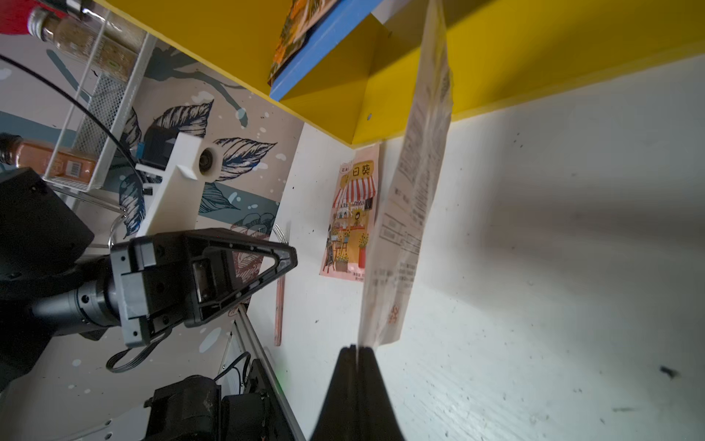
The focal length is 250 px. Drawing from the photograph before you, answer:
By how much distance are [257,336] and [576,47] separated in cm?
59.6

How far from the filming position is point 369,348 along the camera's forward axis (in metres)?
0.09

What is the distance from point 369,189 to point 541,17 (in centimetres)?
21.9

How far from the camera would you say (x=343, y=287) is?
1.075ft

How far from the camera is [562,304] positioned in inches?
6.00

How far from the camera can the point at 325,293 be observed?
1.171 ft

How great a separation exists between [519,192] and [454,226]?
5.6cm

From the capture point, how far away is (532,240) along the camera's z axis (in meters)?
0.17

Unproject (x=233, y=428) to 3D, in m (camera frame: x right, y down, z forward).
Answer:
(-0.165, 0.270, 0.340)

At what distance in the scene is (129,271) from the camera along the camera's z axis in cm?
15.6

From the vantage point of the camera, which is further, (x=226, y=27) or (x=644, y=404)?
(x=226, y=27)

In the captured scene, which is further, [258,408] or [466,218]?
[258,408]

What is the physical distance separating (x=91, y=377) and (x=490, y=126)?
32.27 inches

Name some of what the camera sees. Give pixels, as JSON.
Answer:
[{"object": "bag", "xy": [412, 214]}]

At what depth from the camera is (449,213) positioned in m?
0.23

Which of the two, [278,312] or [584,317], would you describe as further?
[278,312]

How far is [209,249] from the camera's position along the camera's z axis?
0.626ft

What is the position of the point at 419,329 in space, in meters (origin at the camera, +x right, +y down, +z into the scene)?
(0.060, 0.094, 0.224)
